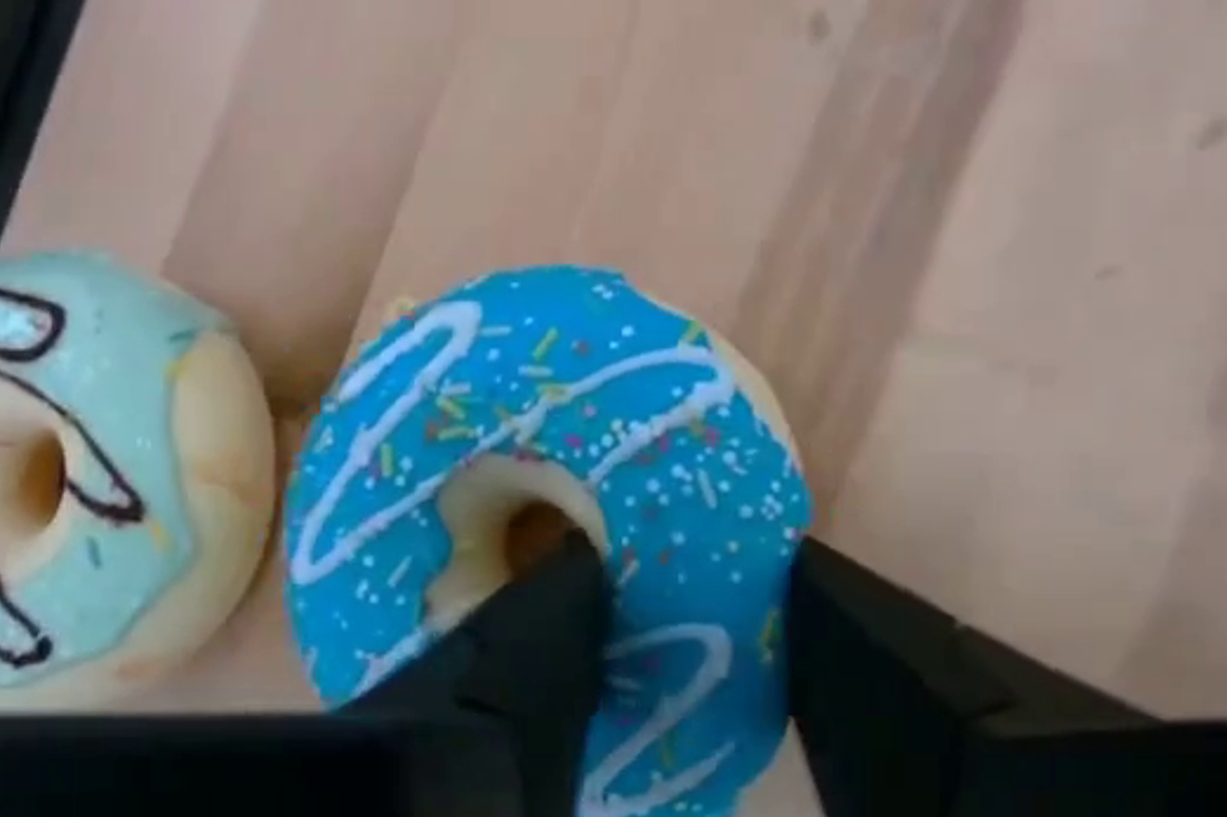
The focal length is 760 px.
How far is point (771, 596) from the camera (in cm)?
9.0
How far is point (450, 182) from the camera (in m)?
0.138
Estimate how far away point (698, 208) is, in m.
0.127
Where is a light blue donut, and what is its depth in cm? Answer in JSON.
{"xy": [50, 321], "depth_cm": 12.2}
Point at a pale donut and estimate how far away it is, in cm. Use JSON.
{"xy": [123, 585], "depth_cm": 11.9}
